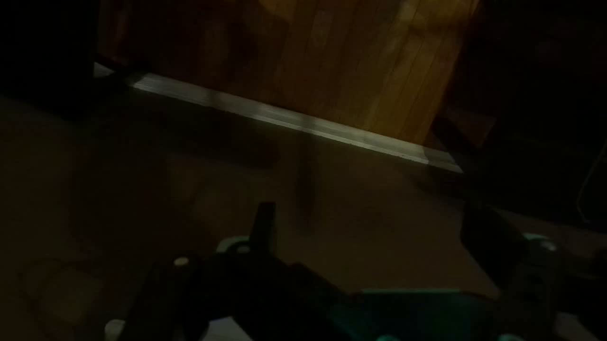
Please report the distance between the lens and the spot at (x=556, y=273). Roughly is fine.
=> 96 millimeters
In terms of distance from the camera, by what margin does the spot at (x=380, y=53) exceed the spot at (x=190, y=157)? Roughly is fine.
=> 274 millimeters
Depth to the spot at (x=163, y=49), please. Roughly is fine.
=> 1138 millimeters
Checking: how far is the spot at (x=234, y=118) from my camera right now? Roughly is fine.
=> 1112 millimeters
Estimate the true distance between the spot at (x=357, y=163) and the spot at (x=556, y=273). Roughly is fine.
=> 1008 millimeters
